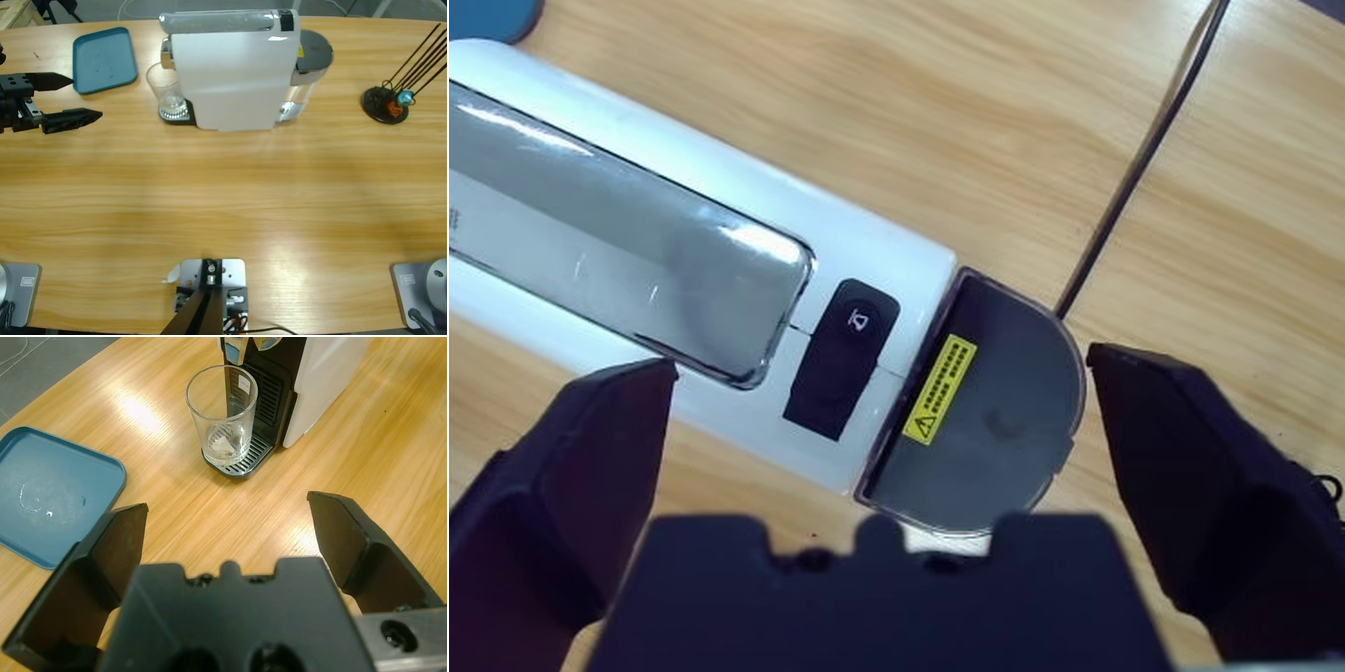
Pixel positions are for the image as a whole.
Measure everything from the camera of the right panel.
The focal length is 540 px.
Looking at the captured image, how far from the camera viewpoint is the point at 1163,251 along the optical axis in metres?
0.391

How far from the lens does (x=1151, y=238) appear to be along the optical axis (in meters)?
0.391

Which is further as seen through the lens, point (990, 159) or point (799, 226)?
point (990, 159)

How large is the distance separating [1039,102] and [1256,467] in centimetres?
37.4

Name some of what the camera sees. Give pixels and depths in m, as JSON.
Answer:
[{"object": "black button", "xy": [841, 354], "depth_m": 0.162}]

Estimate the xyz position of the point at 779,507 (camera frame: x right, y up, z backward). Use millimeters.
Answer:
(-85, -124, -374)

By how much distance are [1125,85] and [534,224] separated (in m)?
0.385

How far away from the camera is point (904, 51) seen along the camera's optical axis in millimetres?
399

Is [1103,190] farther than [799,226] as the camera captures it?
Yes

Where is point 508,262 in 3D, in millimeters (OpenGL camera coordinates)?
(-121, 23, -166)

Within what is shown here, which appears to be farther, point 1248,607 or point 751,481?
point 751,481

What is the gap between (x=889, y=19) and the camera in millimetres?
400

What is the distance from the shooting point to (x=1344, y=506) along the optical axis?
1.254 feet

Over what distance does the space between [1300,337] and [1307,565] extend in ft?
1.312

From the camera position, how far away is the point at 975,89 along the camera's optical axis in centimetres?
39.8

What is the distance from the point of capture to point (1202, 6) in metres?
0.404

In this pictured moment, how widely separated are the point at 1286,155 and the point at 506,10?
0.564 metres

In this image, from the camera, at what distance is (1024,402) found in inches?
8.45
